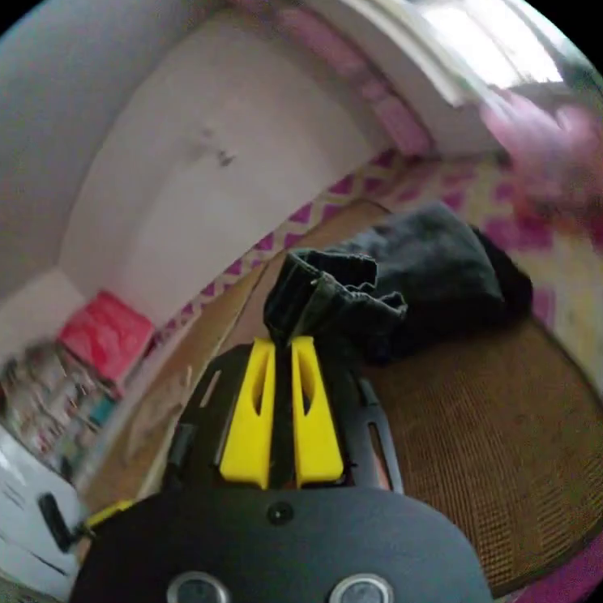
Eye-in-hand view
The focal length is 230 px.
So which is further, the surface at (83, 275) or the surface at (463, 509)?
the surface at (83, 275)
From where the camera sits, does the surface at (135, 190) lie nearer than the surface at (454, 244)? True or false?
false
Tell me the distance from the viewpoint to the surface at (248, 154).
1.61 meters
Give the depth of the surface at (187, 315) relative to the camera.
2.35 meters
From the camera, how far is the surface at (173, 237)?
1.95 meters
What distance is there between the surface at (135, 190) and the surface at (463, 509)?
2.65 meters
